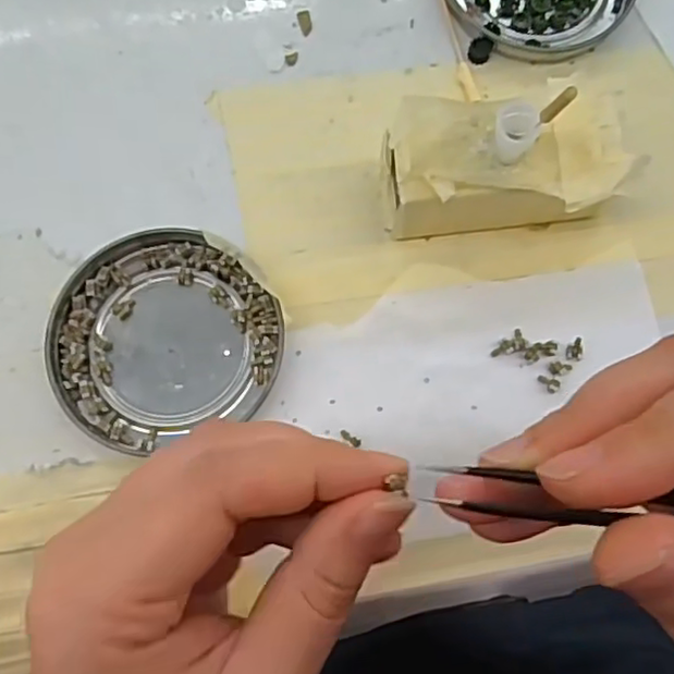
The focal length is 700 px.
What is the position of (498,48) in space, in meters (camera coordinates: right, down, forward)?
(0.065, -0.115, 0.283)

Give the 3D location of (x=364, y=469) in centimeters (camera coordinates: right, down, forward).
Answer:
(0.6, 3.0, 15.8)

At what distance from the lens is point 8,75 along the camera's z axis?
11.32 inches

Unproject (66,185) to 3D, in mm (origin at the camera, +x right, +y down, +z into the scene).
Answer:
(-101, -57, 275)

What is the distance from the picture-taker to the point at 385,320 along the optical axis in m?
0.255

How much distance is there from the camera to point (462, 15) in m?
0.284

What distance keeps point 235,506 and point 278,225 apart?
140mm

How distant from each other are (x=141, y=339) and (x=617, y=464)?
0.595ft

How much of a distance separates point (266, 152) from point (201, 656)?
0.184m

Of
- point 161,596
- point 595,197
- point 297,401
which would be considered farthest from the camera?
point 297,401

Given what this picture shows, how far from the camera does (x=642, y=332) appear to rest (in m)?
0.253

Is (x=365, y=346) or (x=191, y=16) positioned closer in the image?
(x=365, y=346)

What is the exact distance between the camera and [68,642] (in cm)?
14.6

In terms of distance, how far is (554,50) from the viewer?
281 mm

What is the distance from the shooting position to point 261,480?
0.501ft

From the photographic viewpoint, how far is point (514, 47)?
0.283 meters

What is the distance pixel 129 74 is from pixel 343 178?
9.5 centimetres

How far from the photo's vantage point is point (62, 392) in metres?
0.247

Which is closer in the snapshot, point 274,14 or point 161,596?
point 161,596

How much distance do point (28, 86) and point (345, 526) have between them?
22.7 centimetres

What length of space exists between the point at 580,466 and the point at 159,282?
0.588ft

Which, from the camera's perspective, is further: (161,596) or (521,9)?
(521,9)

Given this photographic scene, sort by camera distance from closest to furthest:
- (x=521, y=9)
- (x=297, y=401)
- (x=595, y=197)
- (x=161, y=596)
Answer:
1. (x=161, y=596)
2. (x=595, y=197)
3. (x=297, y=401)
4. (x=521, y=9)
